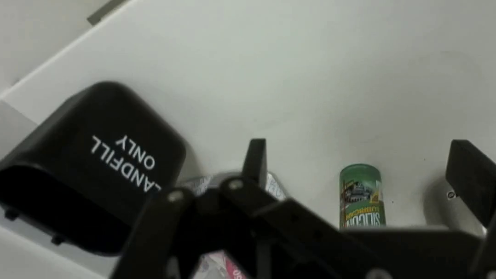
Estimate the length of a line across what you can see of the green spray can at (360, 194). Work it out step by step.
Actual size ≈ 6.2 cm
Edges: (340, 196), (381, 194)
Size in the image = √((381 − 340)² + (196 − 194)²) = 41 px
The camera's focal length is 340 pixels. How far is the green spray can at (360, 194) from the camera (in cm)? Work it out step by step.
Depth = focal length × actual size / size in the image = 340 × 6.2 / 41 = 51.4 cm
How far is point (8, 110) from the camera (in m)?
0.500
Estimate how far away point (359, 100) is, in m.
0.443
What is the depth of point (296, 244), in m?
0.082
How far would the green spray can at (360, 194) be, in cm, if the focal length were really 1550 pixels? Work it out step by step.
Depth = focal length × actual size / size in the image = 1550 × 6.2 / 41 = 234.4 cm
